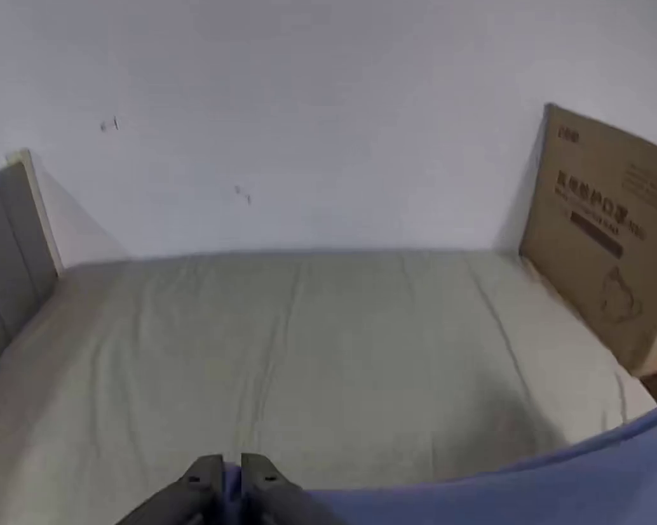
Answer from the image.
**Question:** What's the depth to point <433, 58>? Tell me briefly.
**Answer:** Maybe 84.7cm.

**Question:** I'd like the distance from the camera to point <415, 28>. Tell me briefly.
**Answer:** Point <415, 28> sits about 80.3cm away.

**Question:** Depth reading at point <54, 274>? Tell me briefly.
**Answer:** I'd estimate 82.8cm.

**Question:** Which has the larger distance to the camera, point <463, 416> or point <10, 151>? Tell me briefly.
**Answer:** My answer is point <10, 151>.

